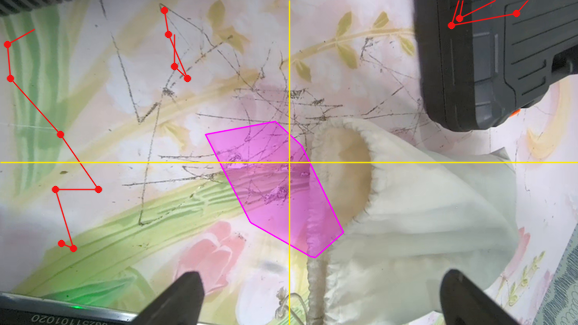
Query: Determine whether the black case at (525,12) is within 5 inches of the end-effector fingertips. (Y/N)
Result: N
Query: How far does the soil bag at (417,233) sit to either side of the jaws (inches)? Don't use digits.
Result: three inches right
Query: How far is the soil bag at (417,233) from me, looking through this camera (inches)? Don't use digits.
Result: eight inches
